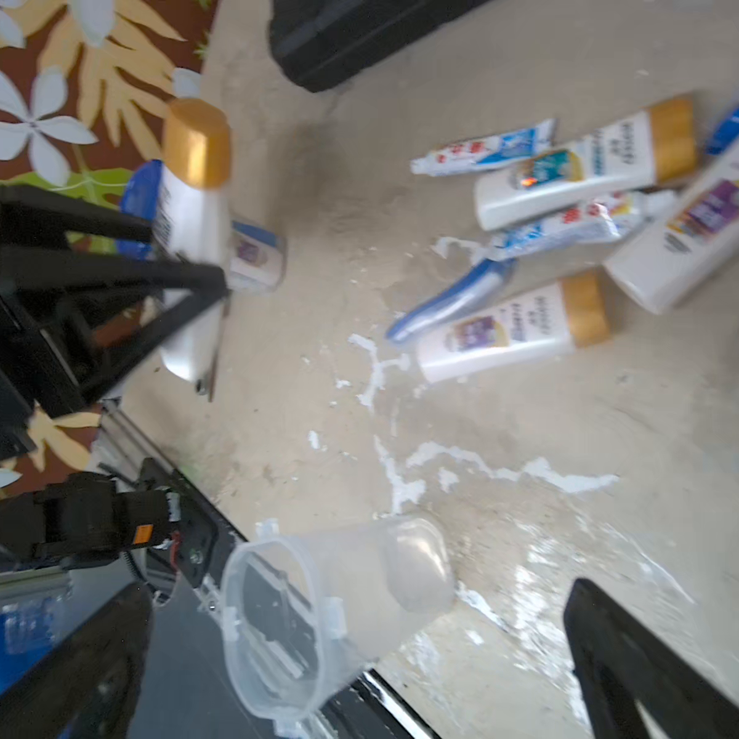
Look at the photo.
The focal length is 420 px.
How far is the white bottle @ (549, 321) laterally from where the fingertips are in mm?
115 mm right
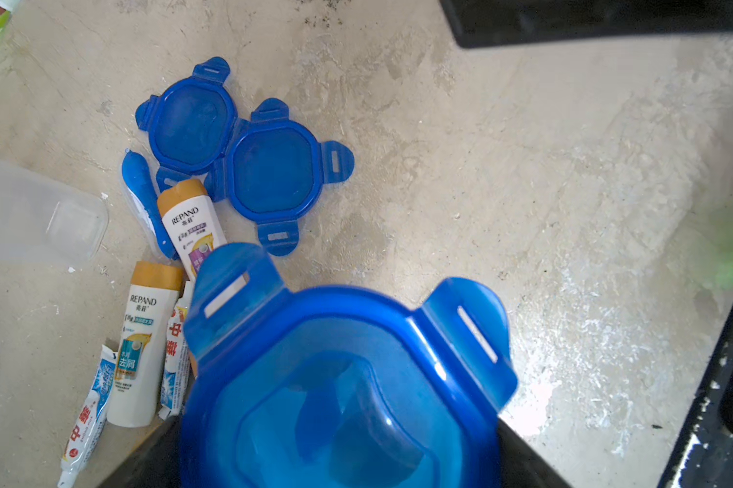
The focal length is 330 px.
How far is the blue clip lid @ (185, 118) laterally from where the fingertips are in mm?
134 mm left
